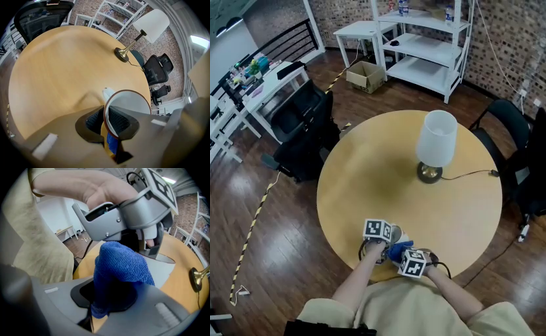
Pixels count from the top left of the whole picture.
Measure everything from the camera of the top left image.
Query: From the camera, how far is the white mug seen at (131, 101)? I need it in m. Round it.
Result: 0.10m.
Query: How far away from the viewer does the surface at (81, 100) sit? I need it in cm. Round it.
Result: 12cm.
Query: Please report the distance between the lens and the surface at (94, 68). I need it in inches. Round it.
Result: 7in.
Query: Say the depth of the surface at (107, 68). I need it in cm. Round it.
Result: 21cm.
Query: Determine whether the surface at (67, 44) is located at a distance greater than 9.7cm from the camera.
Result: Yes.
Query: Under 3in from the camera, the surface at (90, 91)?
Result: No.
